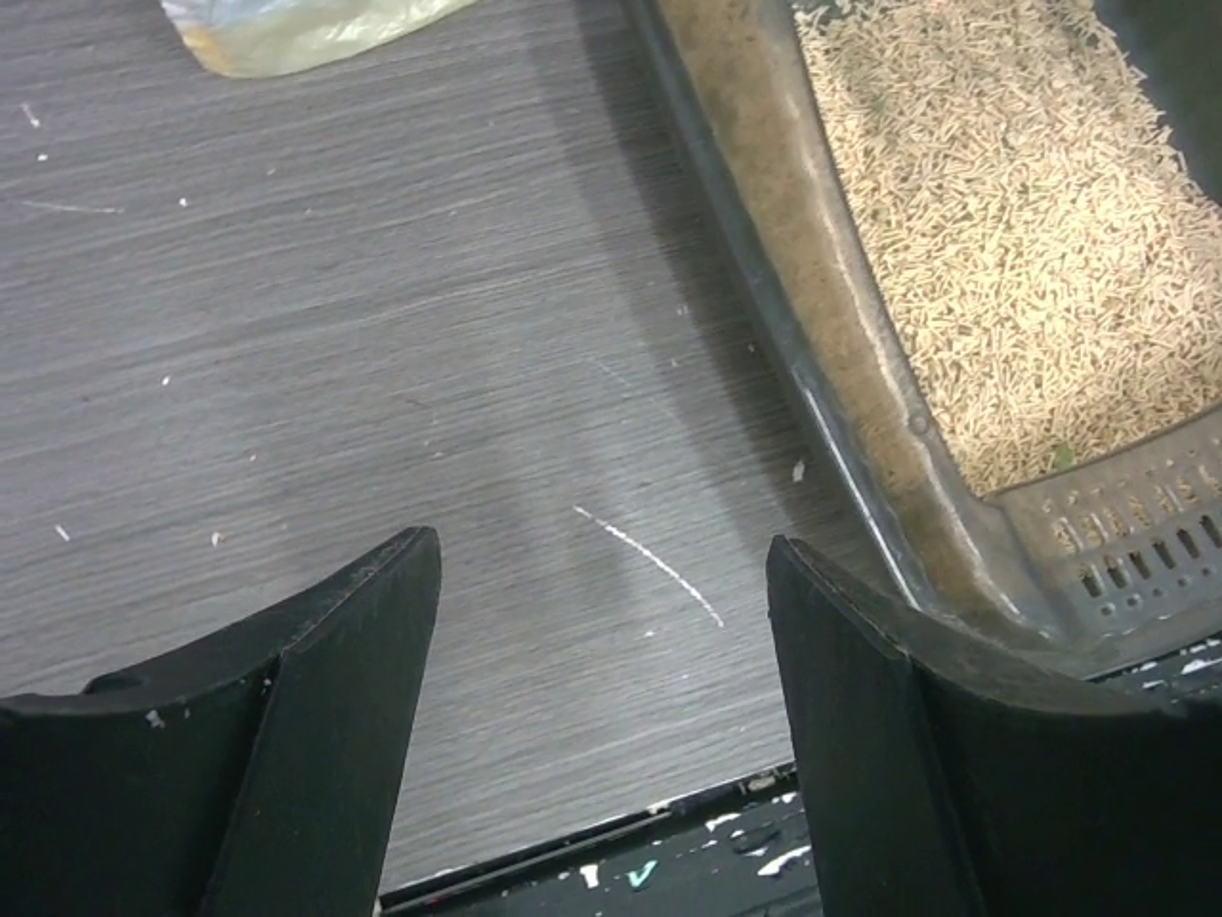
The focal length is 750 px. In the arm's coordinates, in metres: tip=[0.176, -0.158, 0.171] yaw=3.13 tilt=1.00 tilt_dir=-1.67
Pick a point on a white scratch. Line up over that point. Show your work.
White scratch: pixel (579, 511)
Going straight down, the gripper lands at: (550, 547)
Gap right in the picture ~ 0.011 m
Gap up in the picture ~ 0.015 m
Picture right, in the arm's axes = (cos(yaw), sin(yaw)) = (cos(3.13), sin(3.13)) = (-1.000, 0.012)
Picture up, in the arm's axes = (-sin(yaw), cos(yaw)) = (-0.012, -1.000)
Move = gap right * picture right + gap up * picture up = 0.011 * (-1.000, 0.012) + 0.015 * (-0.012, -1.000) = (-0.011, -0.015) m
New position = tip + move = (0.176, -0.158) + (-0.011, -0.015) = (0.165, -0.173) m
Distance to move = sqrt((-0.011)**2 + (-0.015)**2) = 0.019 m
Lined up before the move (within 0.02 m)? 0.019 < 0.02, so yes
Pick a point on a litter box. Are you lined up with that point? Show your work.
Litter box: pixel (1083, 568)
Going straight down, the gripper lands at: (550, 547)
Gap right in the picture ~ 0.174 m
Gap up in the picture ~ -0.006 m
Picture right, in the arm's axes = (cos(yaw), sin(yaw)) = (cos(3.13), sin(3.13)) = (-1.000, 0.012)
Picture up, in the arm's axes = (-sin(yaw), cos(yaw)) = (-0.012, -1.000)
Move = gap right * picture right + gap up * picture up = 0.174 * (-1.000, 0.012) + (-0.006) * (-0.012, -1.000) = (-0.174, 0.008) m
New position = tip + move = (0.176, -0.158) + (-0.174, 0.008) = (0.002, -0.150) m
Distance to move = sqrt((-0.174)**2 + 0.008**2) = 0.174 m
Lined up (within 0.02 m)? 0.174 >= 0.02, so no
